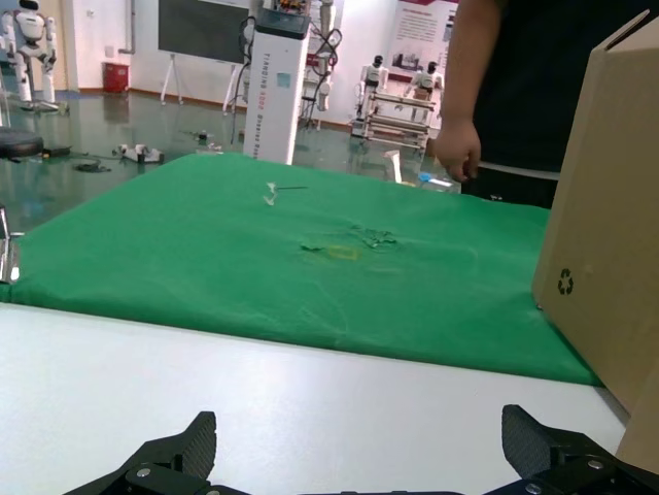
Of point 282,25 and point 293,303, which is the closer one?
point 293,303

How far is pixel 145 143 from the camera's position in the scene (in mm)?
3998

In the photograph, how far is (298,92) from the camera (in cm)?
240.4

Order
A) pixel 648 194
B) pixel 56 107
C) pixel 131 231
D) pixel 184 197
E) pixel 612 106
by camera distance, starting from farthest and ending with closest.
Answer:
pixel 56 107 → pixel 184 197 → pixel 131 231 → pixel 612 106 → pixel 648 194

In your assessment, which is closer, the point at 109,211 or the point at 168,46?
the point at 109,211

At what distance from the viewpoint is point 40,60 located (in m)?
4.653

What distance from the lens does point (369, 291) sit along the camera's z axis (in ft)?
1.304

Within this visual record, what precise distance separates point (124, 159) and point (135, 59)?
3.180 m

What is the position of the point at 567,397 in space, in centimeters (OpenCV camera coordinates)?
(18.3, 11.5, 30.4)

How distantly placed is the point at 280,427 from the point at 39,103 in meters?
5.709

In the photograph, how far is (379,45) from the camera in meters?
5.370

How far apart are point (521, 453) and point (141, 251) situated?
0.356 metres

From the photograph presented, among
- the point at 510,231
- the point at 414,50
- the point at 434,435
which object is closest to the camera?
the point at 434,435

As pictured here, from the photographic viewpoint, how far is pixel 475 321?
0.375 meters

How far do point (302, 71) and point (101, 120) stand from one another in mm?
3351

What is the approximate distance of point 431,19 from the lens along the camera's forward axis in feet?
17.325

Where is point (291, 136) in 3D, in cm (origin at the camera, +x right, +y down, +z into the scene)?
(-21.3, -66.5, 247.2)

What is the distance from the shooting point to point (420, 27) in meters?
5.309

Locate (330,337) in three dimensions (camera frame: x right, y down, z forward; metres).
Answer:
(0.003, 0.071, 0.314)

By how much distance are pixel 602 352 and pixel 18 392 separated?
398mm

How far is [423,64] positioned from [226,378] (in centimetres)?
594.4

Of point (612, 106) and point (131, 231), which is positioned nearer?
point (612, 106)

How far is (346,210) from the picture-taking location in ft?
2.057
